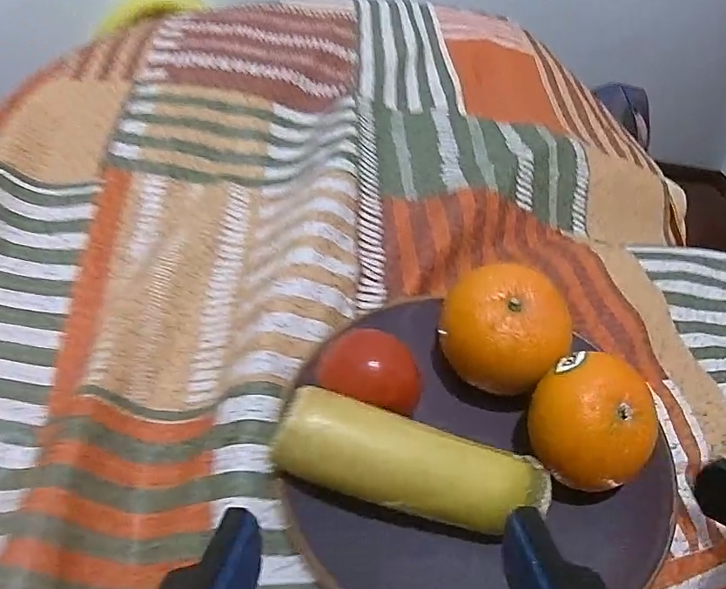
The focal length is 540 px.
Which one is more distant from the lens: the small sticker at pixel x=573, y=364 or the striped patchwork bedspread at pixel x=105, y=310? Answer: striped patchwork bedspread
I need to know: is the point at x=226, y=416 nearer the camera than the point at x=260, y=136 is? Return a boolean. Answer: true
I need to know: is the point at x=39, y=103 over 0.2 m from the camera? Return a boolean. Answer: true
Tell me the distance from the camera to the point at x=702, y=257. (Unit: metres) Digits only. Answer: 0.388
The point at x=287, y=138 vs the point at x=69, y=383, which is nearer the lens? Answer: point at x=69, y=383
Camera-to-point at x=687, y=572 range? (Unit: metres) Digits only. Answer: 0.195
